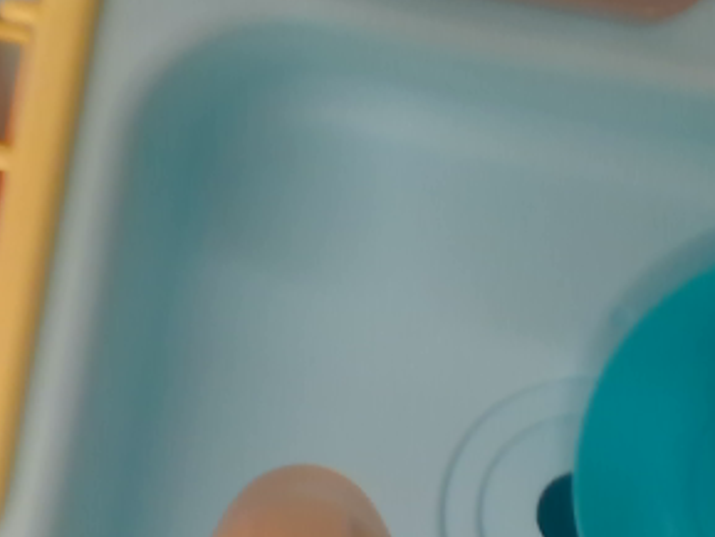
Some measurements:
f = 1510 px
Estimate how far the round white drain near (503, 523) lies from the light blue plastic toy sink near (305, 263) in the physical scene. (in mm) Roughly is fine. 69 mm.
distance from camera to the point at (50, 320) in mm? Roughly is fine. 258 mm.
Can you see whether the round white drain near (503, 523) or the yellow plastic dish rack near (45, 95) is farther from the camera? The round white drain.
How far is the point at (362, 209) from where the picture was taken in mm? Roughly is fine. 319 mm.
